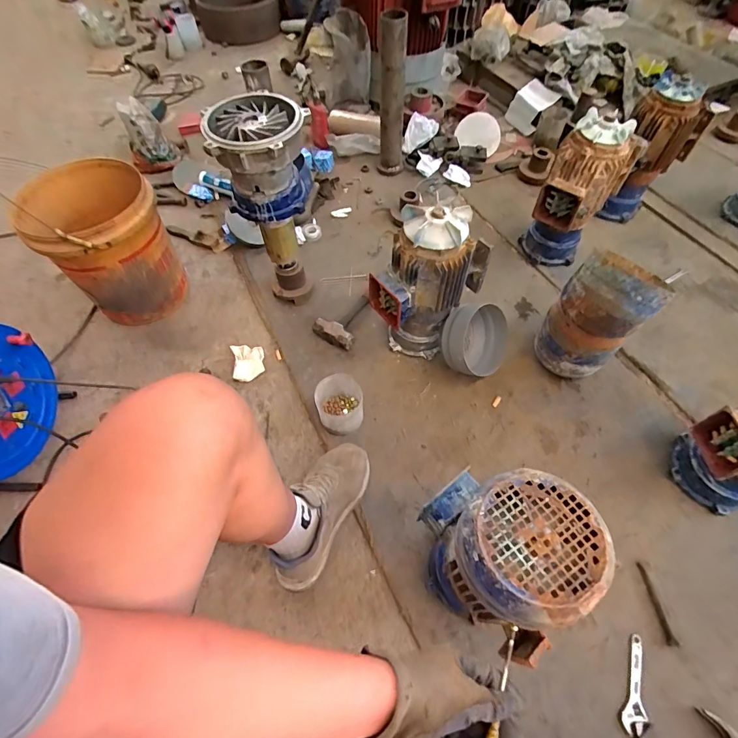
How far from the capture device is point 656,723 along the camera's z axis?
2.394ft

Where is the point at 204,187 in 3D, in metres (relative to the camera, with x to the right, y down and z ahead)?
(-0.586, -0.646, 1.453)

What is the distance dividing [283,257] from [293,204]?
175mm

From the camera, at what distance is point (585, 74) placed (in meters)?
1.626

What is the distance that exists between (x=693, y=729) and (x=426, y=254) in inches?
38.45

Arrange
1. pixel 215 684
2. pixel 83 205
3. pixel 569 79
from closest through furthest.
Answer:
pixel 215 684 < pixel 83 205 < pixel 569 79

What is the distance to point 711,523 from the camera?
2.892ft

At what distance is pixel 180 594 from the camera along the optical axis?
1.290 ft

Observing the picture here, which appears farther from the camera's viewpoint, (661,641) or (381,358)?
(381,358)

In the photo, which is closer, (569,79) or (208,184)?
(208,184)

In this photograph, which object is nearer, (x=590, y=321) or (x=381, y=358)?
(x=590, y=321)

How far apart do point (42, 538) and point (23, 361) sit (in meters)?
0.726

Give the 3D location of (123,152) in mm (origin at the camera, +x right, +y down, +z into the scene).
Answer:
(-1051, -929, 1749)

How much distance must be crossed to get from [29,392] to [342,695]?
94.3 centimetres

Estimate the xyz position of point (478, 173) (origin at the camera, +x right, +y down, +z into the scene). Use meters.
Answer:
(0.410, -0.736, 1.534)

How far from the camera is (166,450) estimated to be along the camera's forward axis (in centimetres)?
36.6

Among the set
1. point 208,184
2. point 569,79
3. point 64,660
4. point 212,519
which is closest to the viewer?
point 64,660

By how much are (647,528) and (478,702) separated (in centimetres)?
66.9

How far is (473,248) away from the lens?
86.3 centimetres

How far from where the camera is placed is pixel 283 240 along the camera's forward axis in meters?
1.023

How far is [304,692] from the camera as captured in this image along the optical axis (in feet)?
1.194

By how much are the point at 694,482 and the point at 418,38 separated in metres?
1.695

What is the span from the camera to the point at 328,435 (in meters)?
0.989
